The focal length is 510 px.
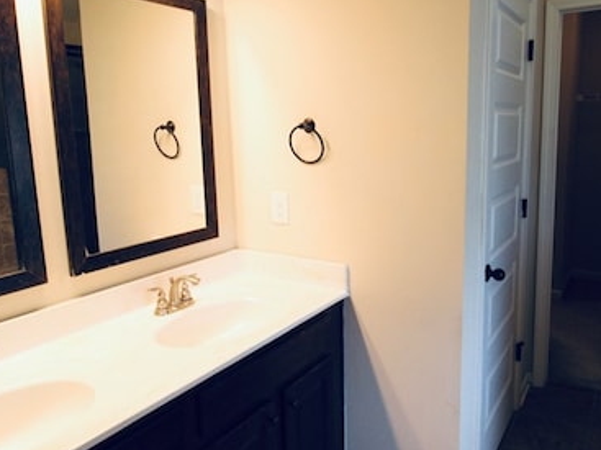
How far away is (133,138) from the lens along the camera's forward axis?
1.75 metres

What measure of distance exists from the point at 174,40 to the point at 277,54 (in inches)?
14.5

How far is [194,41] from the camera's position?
1.87m

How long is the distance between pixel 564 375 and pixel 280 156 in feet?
7.14

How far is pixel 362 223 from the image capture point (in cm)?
179

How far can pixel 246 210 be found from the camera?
6.85 feet

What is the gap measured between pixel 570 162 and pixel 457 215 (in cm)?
308

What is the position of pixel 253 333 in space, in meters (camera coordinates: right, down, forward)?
(-0.14, 0.31, 1.52)

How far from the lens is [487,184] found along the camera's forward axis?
5.80 feet

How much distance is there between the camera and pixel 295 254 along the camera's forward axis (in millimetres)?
1989

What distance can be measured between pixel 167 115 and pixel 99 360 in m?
0.87

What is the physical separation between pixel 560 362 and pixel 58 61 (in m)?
3.05

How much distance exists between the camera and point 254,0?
188cm

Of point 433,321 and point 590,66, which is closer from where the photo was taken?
point 433,321

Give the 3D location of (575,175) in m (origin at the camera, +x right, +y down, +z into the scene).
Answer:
(2.47, -0.44, 4.41)

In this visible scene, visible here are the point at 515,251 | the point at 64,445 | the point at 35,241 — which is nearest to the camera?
the point at 64,445

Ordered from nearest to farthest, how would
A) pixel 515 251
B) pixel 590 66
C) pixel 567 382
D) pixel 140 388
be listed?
pixel 140 388 → pixel 515 251 → pixel 567 382 → pixel 590 66

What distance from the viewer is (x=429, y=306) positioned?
5.64 feet

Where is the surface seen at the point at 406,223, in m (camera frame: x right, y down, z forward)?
(0.36, -0.01, 1.70)

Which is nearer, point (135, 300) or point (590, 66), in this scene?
point (135, 300)

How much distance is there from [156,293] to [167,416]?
626mm

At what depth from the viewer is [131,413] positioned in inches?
44.9
